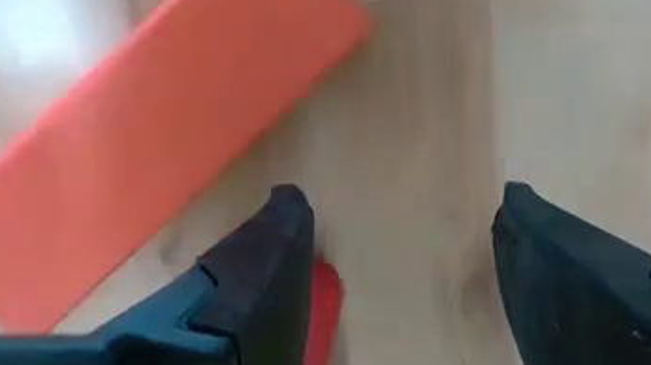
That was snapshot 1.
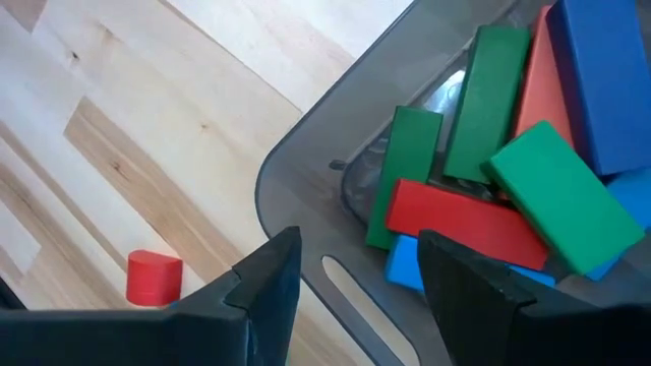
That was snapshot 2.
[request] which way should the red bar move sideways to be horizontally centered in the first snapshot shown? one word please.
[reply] Right.
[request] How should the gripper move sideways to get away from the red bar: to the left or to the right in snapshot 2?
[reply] Left.
